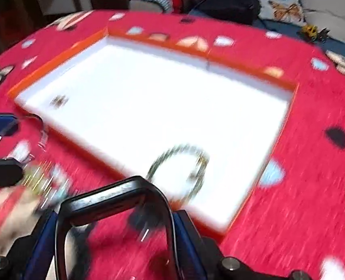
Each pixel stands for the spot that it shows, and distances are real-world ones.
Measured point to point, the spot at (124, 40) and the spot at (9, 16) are 2626 millimetres apart.
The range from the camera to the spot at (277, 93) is 267 millimetres.
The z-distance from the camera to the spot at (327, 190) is 198 millimetres.
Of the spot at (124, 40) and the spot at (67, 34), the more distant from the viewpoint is the spot at (67, 34).
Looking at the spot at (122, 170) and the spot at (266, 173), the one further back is the spot at (266, 173).
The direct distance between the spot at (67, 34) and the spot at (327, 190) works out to 528 millimetres.
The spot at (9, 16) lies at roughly 2019 millimetres from the camera.
